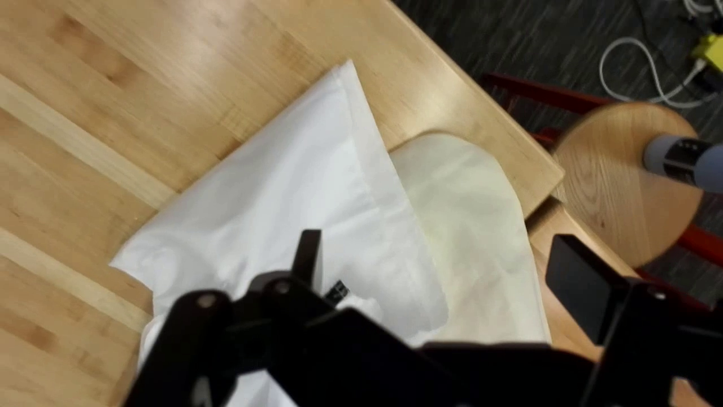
Looking at this photo, what's the depth of the spot at (500, 243)? (Unit: meters) No need to be exact. around 0.34 m
Estimate the distance that separates the spot at (521, 245) and the spot at (518, 85). (Unit: meters) No need to be exact. around 0.79 m
Estimate the camera's range to the spot at (227, 73). (Unit: meters) No need to be exact. around 0.36 m
does the spot at (518, 85) exceed 0.55 m in distance from the camera
(Y/N) Y
